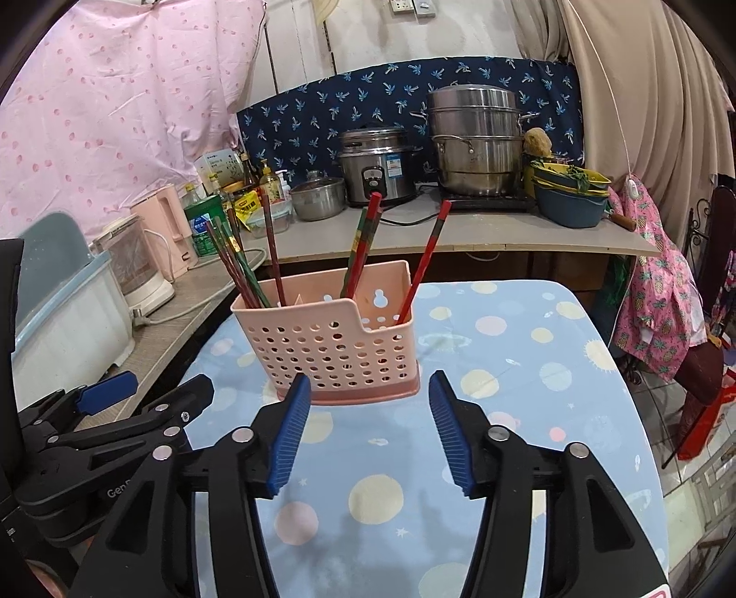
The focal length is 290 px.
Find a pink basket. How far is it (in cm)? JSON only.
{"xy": [356, 358], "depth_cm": 29.3}
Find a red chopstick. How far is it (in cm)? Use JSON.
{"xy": [445, 206], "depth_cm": 26.2}
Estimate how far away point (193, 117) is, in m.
0.745
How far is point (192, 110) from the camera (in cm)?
72.1
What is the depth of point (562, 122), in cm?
69.1
